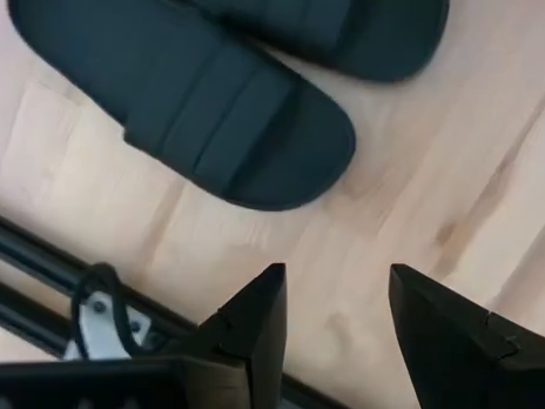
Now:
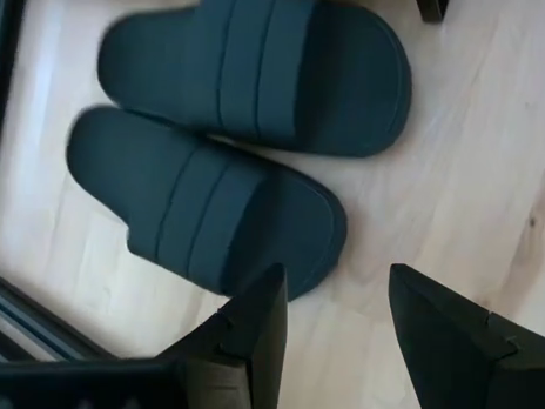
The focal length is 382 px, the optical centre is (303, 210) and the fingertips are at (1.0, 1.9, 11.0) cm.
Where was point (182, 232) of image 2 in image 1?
[195, 130]
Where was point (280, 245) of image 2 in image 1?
[288, 157]
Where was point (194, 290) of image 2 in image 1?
[174, 182]
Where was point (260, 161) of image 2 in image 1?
[284, 69]
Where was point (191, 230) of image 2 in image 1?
[206, 130]
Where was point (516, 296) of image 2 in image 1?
[480, 219]
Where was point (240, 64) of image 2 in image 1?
out of view
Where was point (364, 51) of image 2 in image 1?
out of view
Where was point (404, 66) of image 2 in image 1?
[446, 1]
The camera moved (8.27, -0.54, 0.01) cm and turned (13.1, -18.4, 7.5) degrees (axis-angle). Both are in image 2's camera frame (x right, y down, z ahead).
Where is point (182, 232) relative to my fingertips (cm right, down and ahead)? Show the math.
In image 1: (195, 130)
Lens distortion: small
Without the rotation = (195, 130) rotated by (-13.1, 18.4, -7.5) degrees = (318, 226)
Shift in x = 318 − 182 = 136 px
Pixels from centre = 318 − 303 = 15 px
Depth = (focal length × move right − pixels from centre × move ahead) / shift = (382 × 8.27 − 15 × 0.01) / 136 = (3159.14 − 0.15) / 136 = 3158.99 / 136 = 23.2 cm
Right of the camera = (x − centre x) × depth / focal length = (182 − 303) × 23.2 / 382 = -7.3 cm
Down from the camera = (y − centre y) × depth / focal length = (232 − 210) × 23.2 / 382 = 1.3 cm
From the fingertips = (right, down, depth) − fingertips = (-7.3, 1.3, 23.2) − (1.0, 1.9, 11.0) = (-8.3, -0.6, 12.2) cm
Would closing now pinch that exact spot? no
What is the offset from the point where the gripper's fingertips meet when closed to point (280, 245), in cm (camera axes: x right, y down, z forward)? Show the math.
In image 1: (288, 157)
Lens distortion: small
Without the rotation = (288, 157) rotated by (-13.1, 18.4, -7.5) degrees = (412, 239)
Shift in x = 412 − 280 = 132 px
Pixels from centre = 412 − 303 = 109 px
Depth = (focal length × move right − pixels from centre × move ahead) / shift = (382 × 8.27 − 109 × 0.01) / 132 = (3159.14 − 1.09) / 132 = 3158.05 / 132 = 23.9 cm
Right of the camera = (x − centre x) × depth / focal length = (280 − 303) × 23.9 / 382 = -1.4 cm
Down from the camera = (y − centre y) × depth / focal length = (245 − 210) × 23.9 / 382 = 2.2 cm
From the fingertips = (right, down, depth) − fingertips = (-1.4, 2.2, 23.9) − (1.0, 1.9, 11.0) = (-2.4, 0.3, 12.9) cm
Would closing now pinch that exact spot? no
